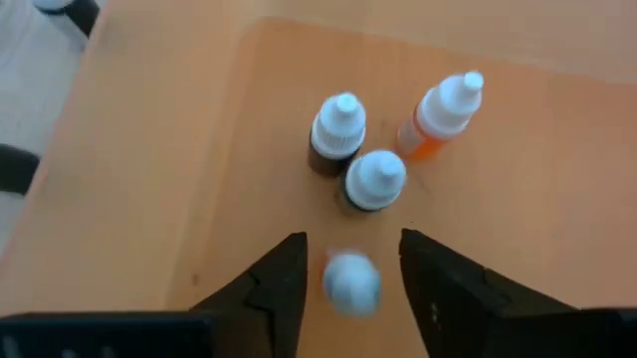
**Question:** Please find the distance between the blurred bottle at (351, 281) and the gripper's fingertips. A rough figure will do.
**Answer:** 2 cm

